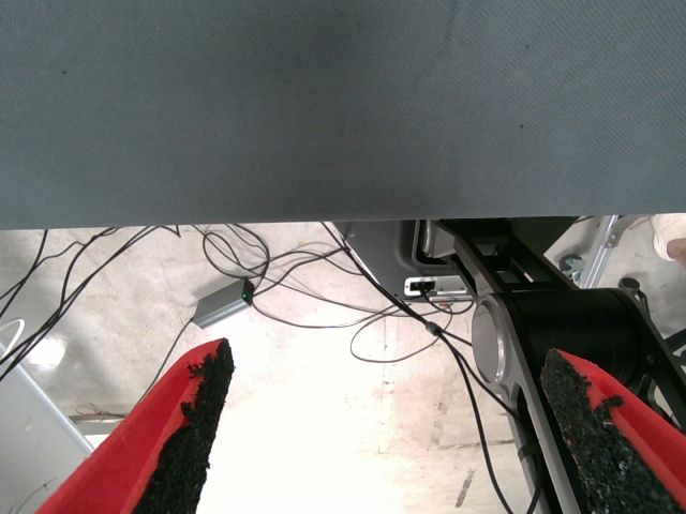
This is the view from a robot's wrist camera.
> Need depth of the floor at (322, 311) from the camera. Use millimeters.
1506 mm
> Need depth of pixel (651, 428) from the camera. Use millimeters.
68 mm
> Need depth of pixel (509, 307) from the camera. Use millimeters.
484 mm
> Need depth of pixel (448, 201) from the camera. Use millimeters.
176 mm
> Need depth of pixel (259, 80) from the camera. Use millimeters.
141 mm
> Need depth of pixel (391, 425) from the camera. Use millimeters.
2076 mm
